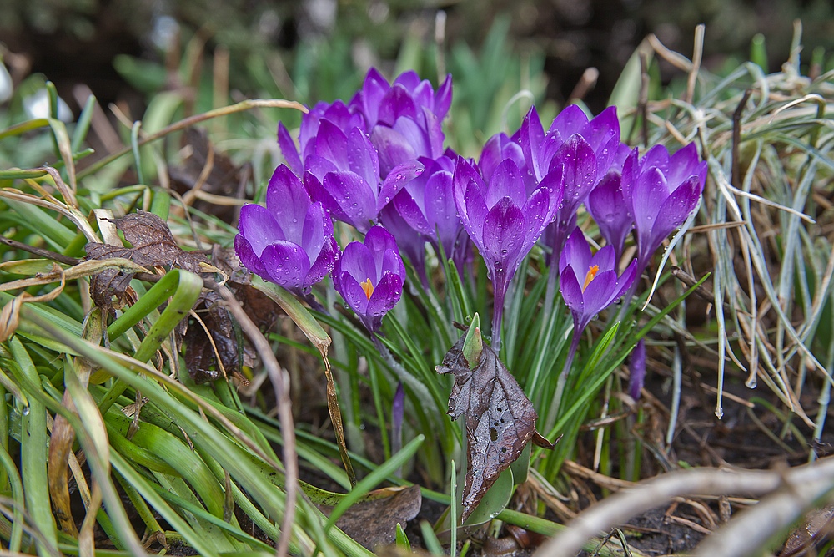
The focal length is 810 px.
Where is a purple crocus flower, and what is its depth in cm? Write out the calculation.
Pixel: (504, 220)
Edge pixels: (497, 350), (507, 159)
Apparent size = sqrt((507 - 497)^2 + (350 - 159)^2) = 191 px
Real size ≈ 6.9 cm
Depth = focal length * real size / apparent size = 810 * 6.9 / 191 = 29.3 cm
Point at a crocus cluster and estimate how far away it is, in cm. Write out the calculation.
Pixel: (462, 200)
Edge pixels: (248, 206), (699, 200)
Apparent size = sqrt((699 - 248)^2 + (206 - 200)^2) = 451 px
Real size ≈ 17.5 cm
Depth = focal length * real size / apparent size = 810 * 17.5 / 451 = 31.4 cm
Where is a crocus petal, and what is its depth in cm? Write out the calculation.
Pixel: (610, 210)
Edge pixels: (605, 175), (619, 255)
Apparent size = sqrt((619 - 605)^2 + (255 - 175)^2) = 81 px
Real size ≈ 3.3 cm
Depth = focal length * real size / apparent size = 810 * 3.3 / 81 = 33.0 cm
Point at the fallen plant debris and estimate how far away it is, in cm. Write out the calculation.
Pixel: (487, 413)
Edge pixels: (474, 320), (477, 505)
Apparent size = sqrt((477 - 474)^2 + (505 - 320)^2) = 185 px
Real size ≈ 6.9 cm
Depth = focal length * real size / apparent size = 810 * 6.9 / 185 = 30.2 cm
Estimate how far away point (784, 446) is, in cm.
40.8
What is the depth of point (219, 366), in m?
0.337
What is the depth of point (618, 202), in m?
0.328
